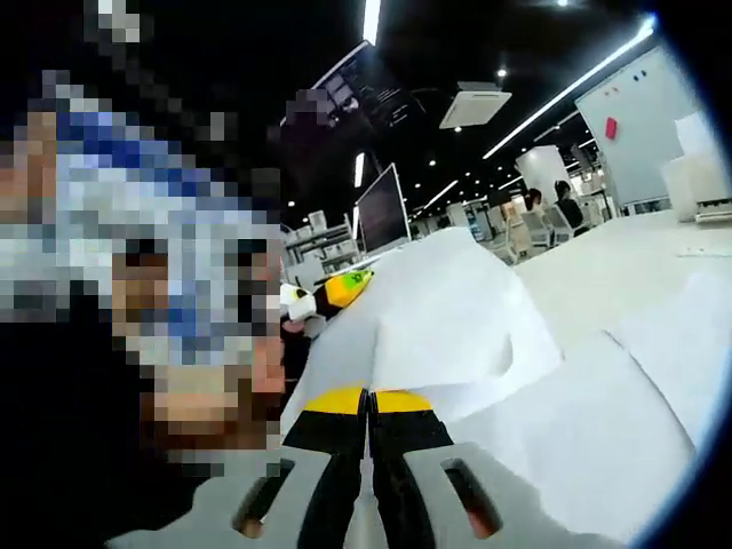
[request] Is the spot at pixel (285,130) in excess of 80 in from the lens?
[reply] no
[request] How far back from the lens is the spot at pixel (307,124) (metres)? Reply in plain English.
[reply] Along the camera's viewing axis, the spot at pixel (307,124) is 0.770 m out.
